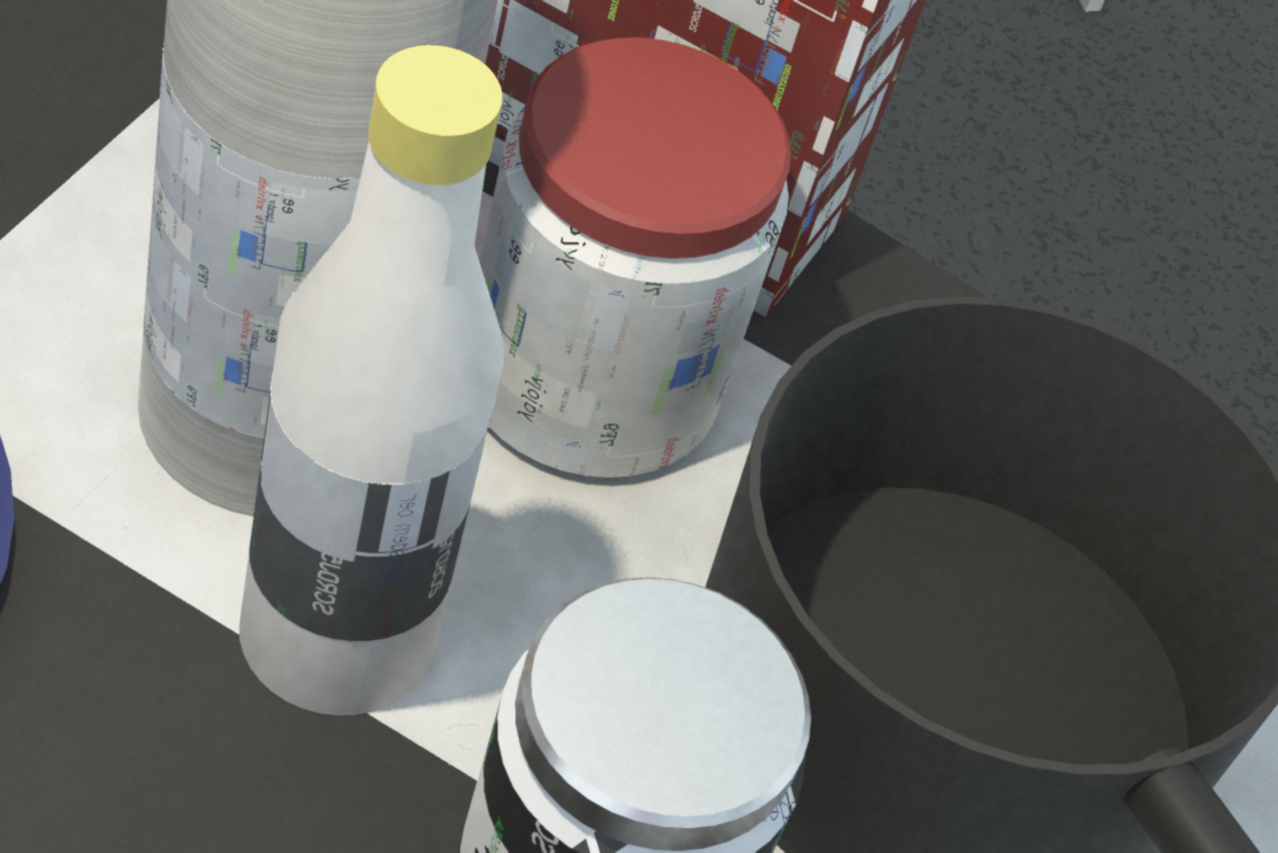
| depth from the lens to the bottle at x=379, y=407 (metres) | 0.665 |
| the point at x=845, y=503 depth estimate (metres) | 0.858 |
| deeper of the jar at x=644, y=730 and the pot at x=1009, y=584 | pot |
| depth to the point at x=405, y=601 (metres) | 0.736 |
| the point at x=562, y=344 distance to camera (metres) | 0.798 |
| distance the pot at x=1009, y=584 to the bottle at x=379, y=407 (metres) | 0.270 |
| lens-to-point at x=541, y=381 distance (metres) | 0.814 |
